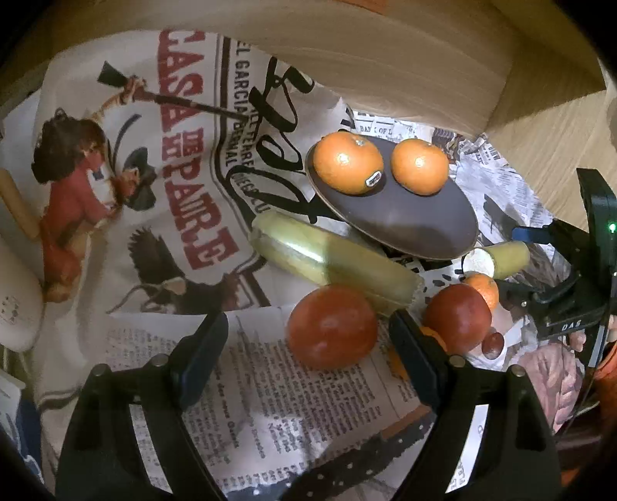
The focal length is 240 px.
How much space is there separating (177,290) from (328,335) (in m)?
0.098

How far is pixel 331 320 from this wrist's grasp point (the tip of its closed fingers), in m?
0.029

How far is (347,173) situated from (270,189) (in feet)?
0.227

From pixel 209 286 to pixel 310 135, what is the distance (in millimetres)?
212

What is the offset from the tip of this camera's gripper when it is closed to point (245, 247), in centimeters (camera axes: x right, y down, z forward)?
(-4.6, -3.6, 3.8)

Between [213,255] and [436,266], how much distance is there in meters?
0.182

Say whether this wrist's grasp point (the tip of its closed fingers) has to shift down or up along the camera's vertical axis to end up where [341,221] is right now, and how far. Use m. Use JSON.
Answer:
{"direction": "up", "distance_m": 0.057}

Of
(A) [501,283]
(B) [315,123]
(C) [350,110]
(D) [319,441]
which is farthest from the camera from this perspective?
(C) [350,110]

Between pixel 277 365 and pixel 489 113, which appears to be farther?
pixel 489 113

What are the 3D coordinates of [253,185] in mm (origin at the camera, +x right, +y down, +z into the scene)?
(-50, -57, 205)

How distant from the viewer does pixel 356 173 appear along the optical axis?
0.179 meters

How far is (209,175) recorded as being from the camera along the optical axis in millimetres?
206

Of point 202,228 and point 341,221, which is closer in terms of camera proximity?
point 202,228

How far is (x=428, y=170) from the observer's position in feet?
0.668

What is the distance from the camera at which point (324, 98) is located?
0.241 m

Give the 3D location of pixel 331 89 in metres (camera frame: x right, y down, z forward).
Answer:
(0.032, -0.223, 0.276)

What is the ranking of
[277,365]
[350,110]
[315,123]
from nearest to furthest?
[277,365] → [315,123] → [350,110]

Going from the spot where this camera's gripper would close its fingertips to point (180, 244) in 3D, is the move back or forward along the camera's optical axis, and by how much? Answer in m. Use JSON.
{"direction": "forward", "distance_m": 0.026}

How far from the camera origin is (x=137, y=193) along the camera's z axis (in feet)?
0.530

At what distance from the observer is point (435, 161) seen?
7.95 inches

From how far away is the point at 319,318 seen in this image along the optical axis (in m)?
0.105

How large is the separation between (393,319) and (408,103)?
1.189ft

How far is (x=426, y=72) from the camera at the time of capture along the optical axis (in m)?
0.264

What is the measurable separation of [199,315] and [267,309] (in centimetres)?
4.2

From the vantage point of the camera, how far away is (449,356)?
72 mm

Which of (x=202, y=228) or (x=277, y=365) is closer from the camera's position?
(x=277, y=365)

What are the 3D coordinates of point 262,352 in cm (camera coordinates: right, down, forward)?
(-2.6, 5.8, 12.2)
